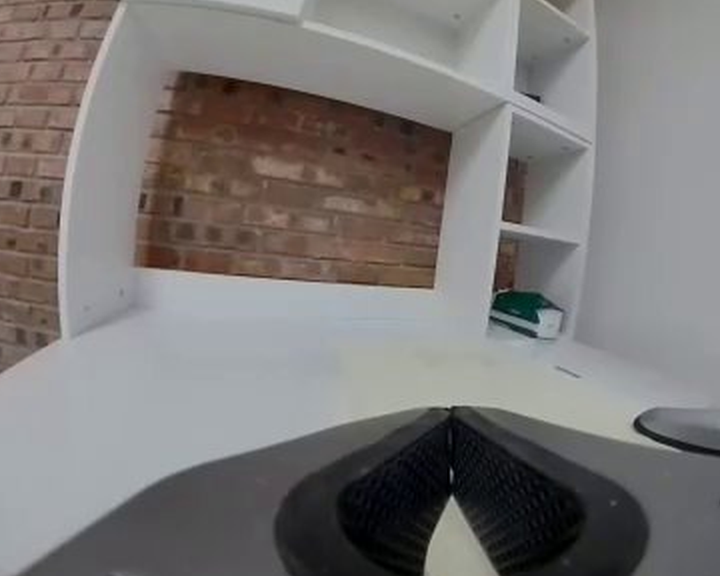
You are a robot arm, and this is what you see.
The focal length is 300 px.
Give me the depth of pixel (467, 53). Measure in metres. Its depth is about 0.606m.
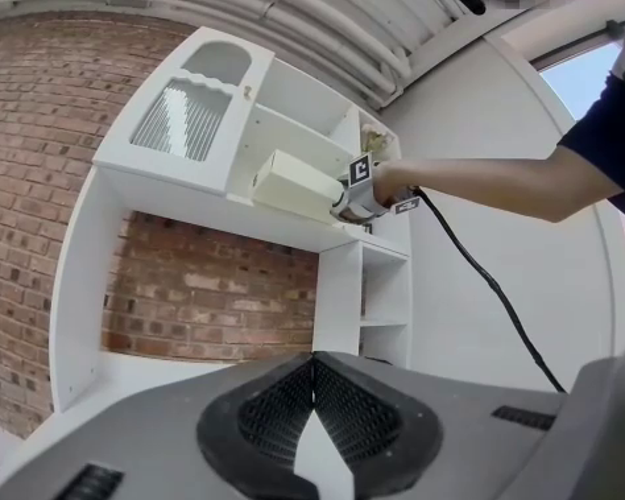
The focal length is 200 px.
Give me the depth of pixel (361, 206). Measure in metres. Its depth is about 0.356m.
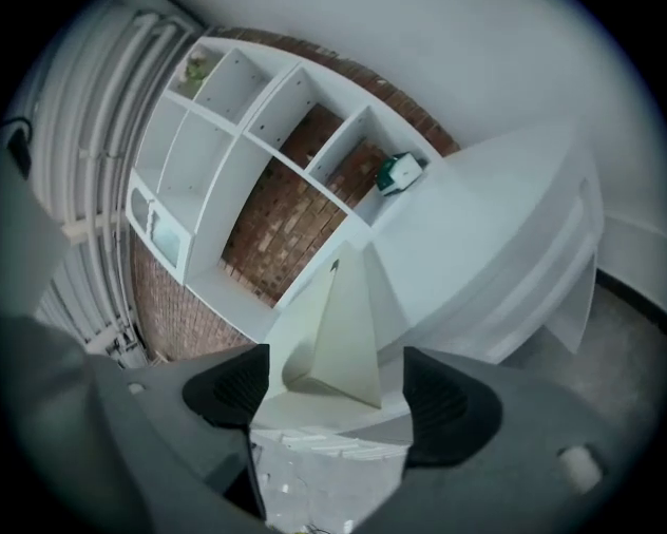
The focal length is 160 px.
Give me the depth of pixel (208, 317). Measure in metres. Its depth is about 1.145m.
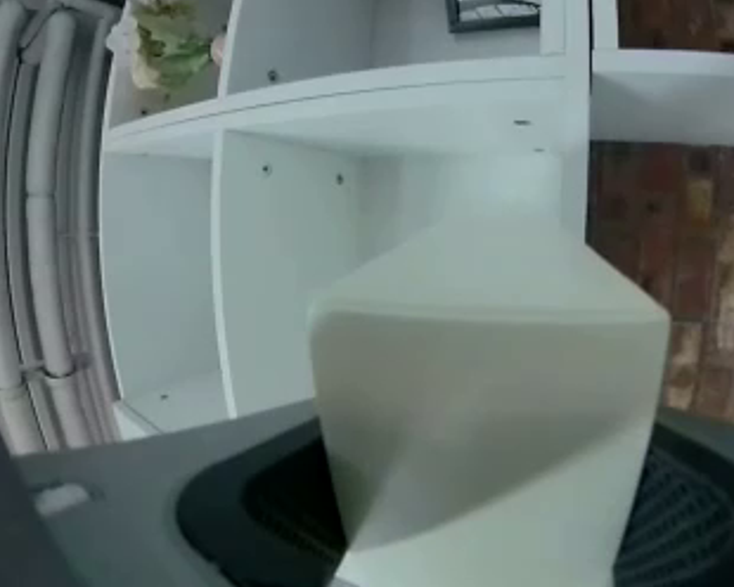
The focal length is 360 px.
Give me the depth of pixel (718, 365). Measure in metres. Its depth is about 0.369m.
